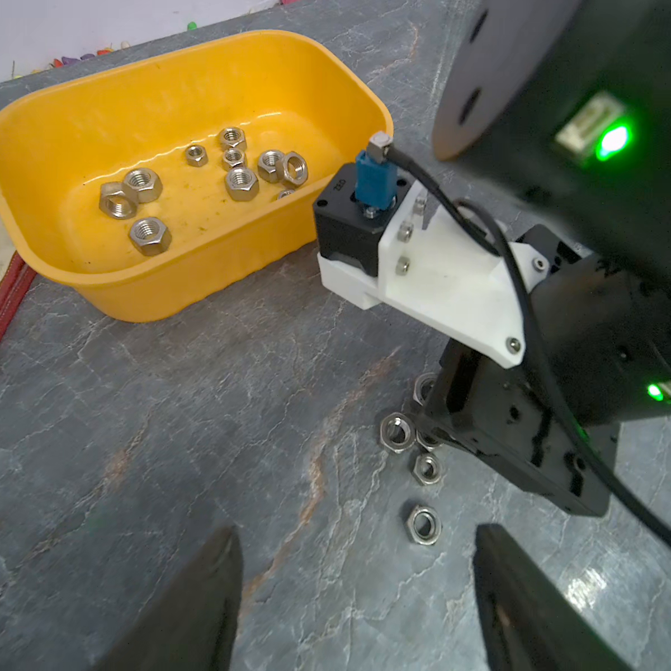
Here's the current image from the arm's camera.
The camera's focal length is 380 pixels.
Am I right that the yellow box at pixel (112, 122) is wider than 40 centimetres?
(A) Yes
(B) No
(B) No
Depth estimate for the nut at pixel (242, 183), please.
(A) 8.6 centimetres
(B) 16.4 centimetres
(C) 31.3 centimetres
(C) 31.3 centimetres
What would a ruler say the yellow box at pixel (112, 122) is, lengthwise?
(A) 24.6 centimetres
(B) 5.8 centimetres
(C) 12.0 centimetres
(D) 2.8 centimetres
(A) 24.6 centimetres
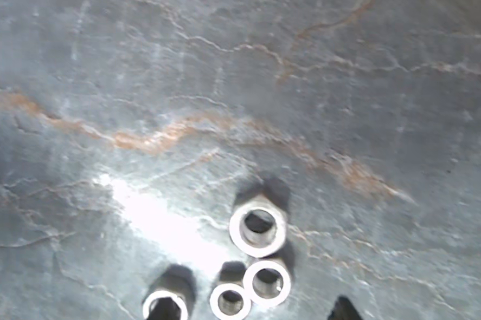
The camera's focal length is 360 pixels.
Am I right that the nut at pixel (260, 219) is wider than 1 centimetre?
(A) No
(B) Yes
(B) Yes
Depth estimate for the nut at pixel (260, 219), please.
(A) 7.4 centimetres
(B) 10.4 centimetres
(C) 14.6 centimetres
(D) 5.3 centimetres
(C) 14.6 centimetres
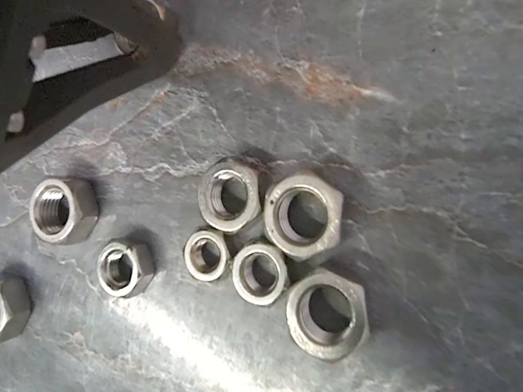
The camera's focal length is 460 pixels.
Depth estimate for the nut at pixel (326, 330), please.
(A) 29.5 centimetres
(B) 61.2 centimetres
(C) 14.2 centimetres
(C) 14.2 centimetres
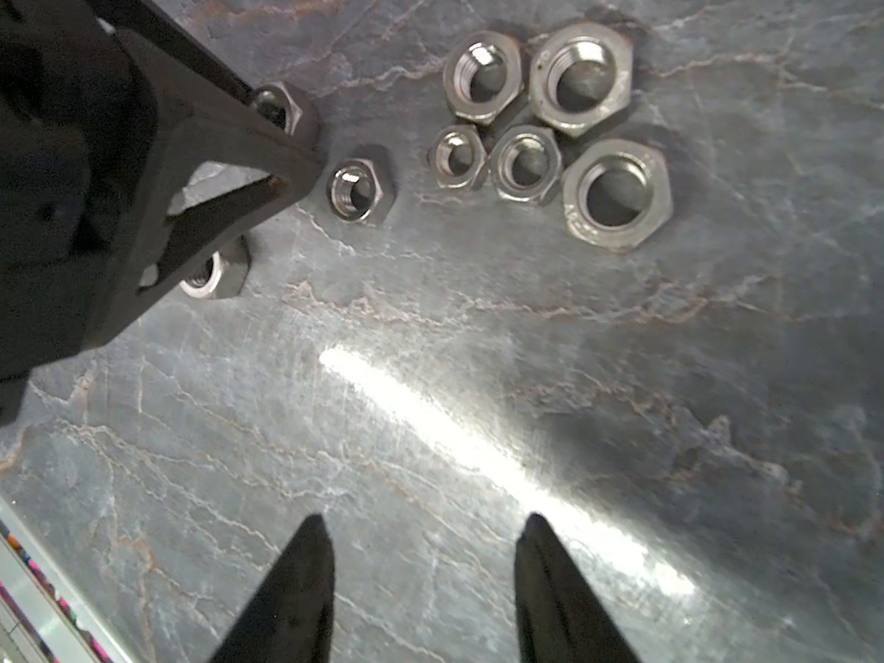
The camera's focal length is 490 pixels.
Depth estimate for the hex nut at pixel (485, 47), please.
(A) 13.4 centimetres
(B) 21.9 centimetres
(A) 13.4 centimetres
